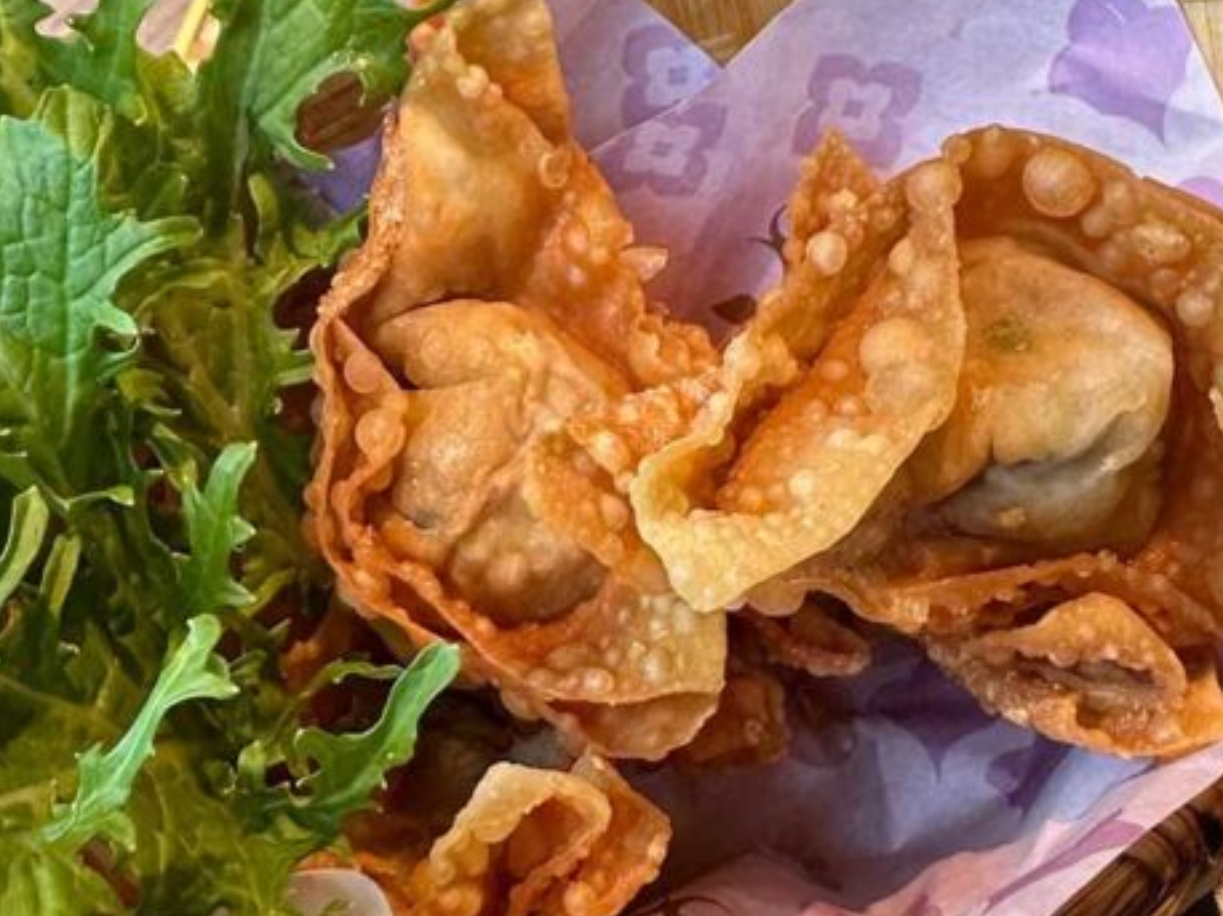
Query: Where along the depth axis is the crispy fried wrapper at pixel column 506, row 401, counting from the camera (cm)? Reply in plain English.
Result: The camera sees the crispy fried wrapper at pixel column 506, row 401 at a depth of 35.4 centimeters.
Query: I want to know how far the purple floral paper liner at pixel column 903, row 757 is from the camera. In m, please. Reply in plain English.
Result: The depth of the purple floral paper liner at pixel column 903, row 757 is 0.375 meters.
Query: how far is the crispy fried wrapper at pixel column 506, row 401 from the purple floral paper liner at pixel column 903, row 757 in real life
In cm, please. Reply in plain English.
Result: The purple floral paper liner at pixel column 903, row 757 and the crispy fried wrapper at pixel column 506, row 401 are 6.5 centimeters apart.
